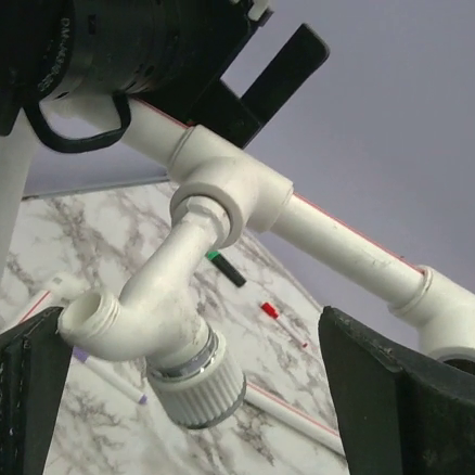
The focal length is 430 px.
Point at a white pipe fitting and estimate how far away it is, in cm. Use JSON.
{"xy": [209, 167], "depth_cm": 21.0}
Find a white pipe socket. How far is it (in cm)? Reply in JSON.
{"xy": [460, 328], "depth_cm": 21.3}
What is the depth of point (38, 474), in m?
0.12
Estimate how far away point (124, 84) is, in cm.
17.9
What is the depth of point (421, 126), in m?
0.66
